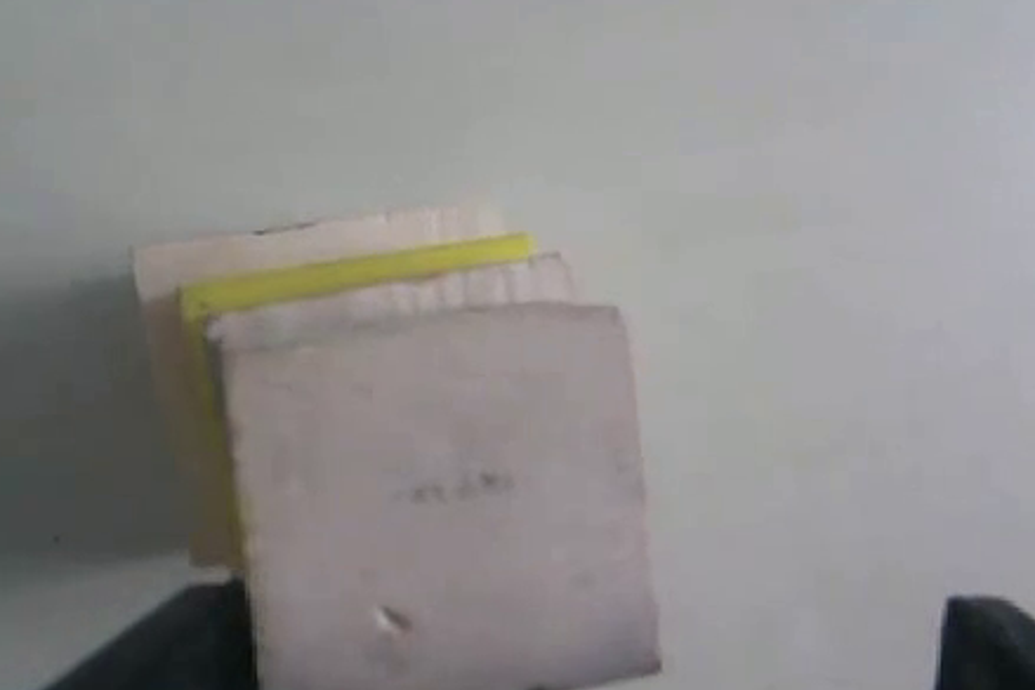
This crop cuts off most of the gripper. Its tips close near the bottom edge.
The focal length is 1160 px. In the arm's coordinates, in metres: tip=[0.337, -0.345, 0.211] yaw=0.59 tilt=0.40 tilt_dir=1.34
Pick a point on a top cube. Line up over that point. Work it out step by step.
Top cube: at (444, 516)
Where the gripper would land: (615, 675)
Offset right in the picture ≈ -0.018 m
Offset up in the picture ≈ 0.018 m
Picture right, in the arm's axes = (cos(yaw), sin(yaw)) = (cos(0.59), sin(0.59)) = (0.831, 0.556)
Picture up, in the arm's axes = (-sin(yaw), cos(yaw)) = (-0.556, 0.831)
Move = offset right × picture right + offset up × picture up = -0.018 × (0.831, 0.556) + 0.018 × (-0.556, 0.831) = (-0.025, 0.005) m
Target = tip + move = (0.337, -0.345) + (-0.025, 0.005) = (0.312, -0.340) m
Distance to move = √((-0.025)² + 0.005²) = 0.025 m
Lined up to begin with (within 0.02 m)? 0.025 ≥ 0.02, so no
